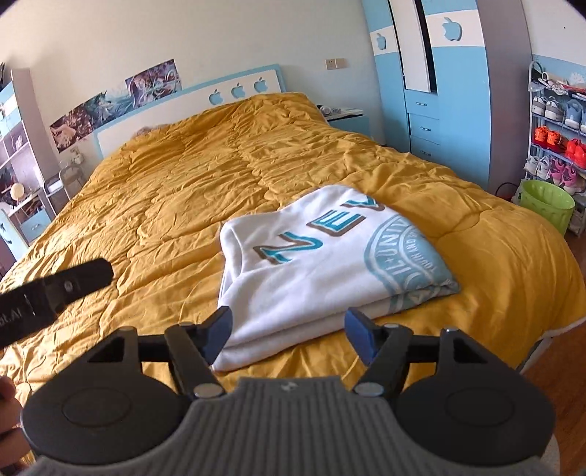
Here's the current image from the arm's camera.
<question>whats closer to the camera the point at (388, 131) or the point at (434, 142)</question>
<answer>The point at (434, 142)</answer>
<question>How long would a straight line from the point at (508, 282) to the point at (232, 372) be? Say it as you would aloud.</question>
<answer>Thirty-three centimetres</answer>
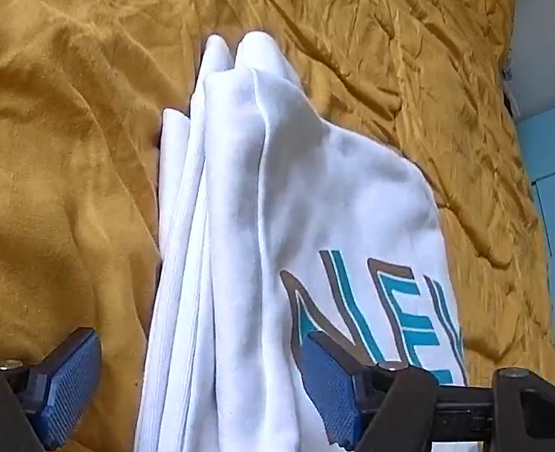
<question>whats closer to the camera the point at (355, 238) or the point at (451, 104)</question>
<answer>The point at (355, 238)</answer>
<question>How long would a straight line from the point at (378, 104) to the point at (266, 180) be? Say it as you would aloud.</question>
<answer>Twenty-eight centimetres</answer>
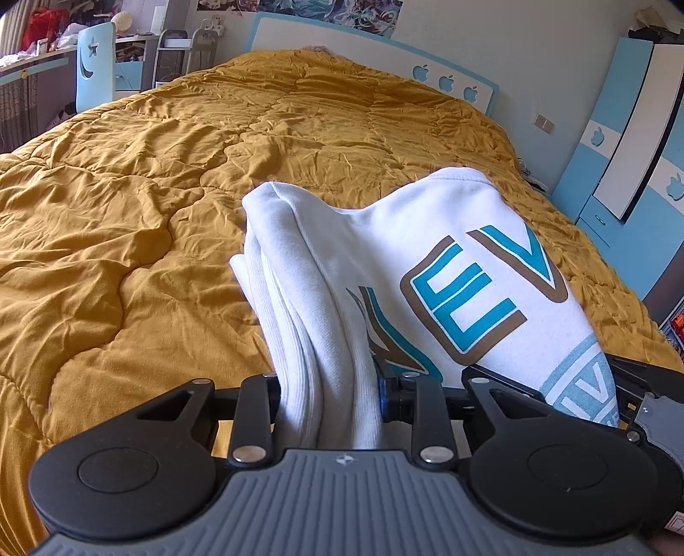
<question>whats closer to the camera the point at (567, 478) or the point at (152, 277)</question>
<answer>The point at (567, 478)</answer>
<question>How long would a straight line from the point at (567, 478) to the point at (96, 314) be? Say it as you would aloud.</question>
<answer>Twenty-five centimetres</answer>
